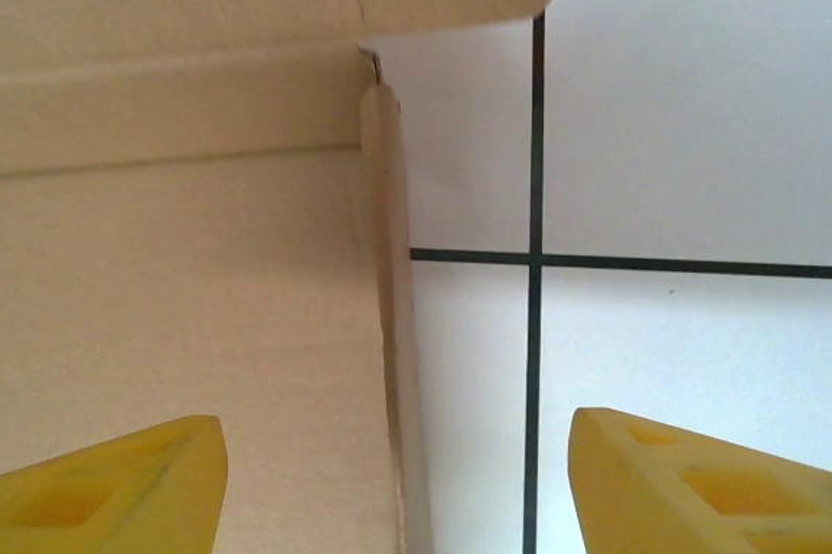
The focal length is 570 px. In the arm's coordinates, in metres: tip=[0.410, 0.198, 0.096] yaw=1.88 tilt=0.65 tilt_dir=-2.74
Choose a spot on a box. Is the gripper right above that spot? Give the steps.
Box: pixel (163, 189)
Going straight down, the gripper lands at: (412, 394)
Gap right in the picture ≈ -0.082 m
Gap up in the picture ≈ 0.067 m
Picture right, in the arm's axes = (cos(yaw), sin(yaw)) = (cos(1.88), sin(1.88)) = (-0.304, 0.953)
Picture up, in the arm's axes = (-sin(yaw), cos(yaw)) = (-0.953, -0.304)
Move = gap right × picture right + gap up × picture up = -0.082 × (-0.304, 0.953) + 0.067 × (-0.953, -0.304) = (-0.039, -0.099) m
Goal = tip + move = (0.410, 0.198) + (-0.039, -0.099) = (0.371, 0.099) m
Distance to move = √((-0.039)² + (-0.099)²) = 0.106 m
Lined up (within 0.02 m)? 0.106 ≥ 0.02, so no
